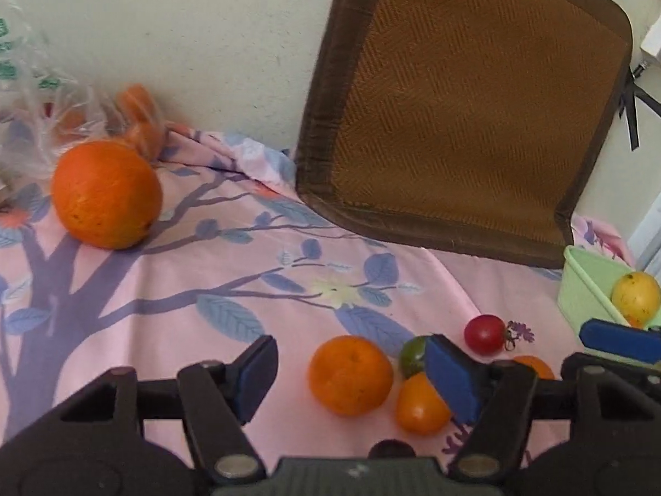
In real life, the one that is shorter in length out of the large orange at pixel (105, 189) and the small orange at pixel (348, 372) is the small orange.
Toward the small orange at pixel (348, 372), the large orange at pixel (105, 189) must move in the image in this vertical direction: down.
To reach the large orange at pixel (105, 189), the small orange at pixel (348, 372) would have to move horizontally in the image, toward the left.
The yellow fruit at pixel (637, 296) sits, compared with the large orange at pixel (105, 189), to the right in the photo.
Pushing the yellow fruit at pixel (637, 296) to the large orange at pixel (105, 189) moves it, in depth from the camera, closer
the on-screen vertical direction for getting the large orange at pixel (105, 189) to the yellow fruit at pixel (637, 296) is down
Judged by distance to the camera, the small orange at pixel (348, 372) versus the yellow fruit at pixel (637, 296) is closer.
